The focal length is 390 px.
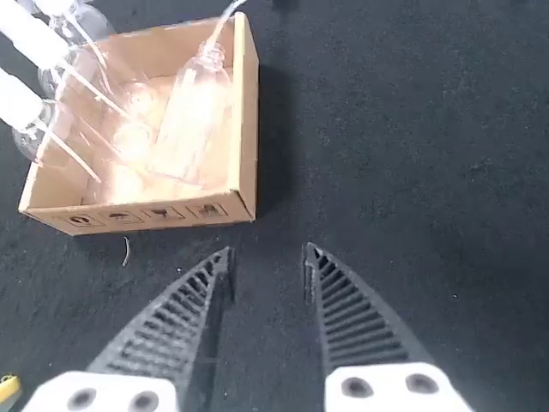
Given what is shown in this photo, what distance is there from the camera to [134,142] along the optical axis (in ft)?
1.05

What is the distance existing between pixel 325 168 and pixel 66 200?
0.20m

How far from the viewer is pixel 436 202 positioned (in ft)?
0.84

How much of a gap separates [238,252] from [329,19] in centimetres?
21.4

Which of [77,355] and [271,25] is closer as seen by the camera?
[77,355]

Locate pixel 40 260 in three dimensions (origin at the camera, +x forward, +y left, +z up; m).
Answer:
(0.296, 0.173, -0.045)

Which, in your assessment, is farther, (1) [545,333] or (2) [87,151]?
(2) [87,151]

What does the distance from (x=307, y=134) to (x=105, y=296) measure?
0.609 ft

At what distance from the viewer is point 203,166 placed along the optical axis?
0.963 ft

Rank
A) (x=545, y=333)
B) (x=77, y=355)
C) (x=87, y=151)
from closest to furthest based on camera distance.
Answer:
(x=545, y=333) < (x=77, y=355) < (x=87, y=151)

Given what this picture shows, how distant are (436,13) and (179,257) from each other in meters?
0.28

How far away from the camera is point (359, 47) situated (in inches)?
12.45

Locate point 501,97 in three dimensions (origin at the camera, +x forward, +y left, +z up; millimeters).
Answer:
(276, -163, 73)

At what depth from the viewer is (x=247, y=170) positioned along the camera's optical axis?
261 mm

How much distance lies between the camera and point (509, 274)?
0.757 feet

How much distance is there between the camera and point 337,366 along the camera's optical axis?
84 mm

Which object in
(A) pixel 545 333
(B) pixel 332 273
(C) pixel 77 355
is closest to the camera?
(B) pixel 332 273

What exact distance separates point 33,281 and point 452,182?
0.30m

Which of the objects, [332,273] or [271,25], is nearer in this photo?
[332,273]

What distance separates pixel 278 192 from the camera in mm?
279

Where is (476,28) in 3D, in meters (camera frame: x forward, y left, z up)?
(0.302, -0.160, 0.133)

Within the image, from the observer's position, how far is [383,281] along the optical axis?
0.24m

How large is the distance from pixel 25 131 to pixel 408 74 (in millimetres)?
267
